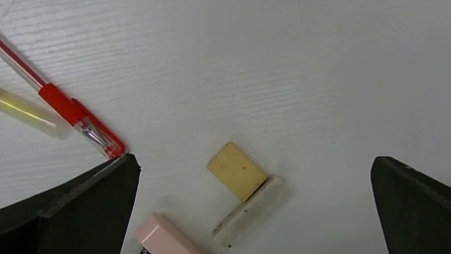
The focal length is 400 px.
### Is the small eraser at x=232, y=166 left or right of the robot hand?
Left

### In the direction the gripper is pointing, how far off is the small eraser at x=232, y=166 (metres)?
0.051m

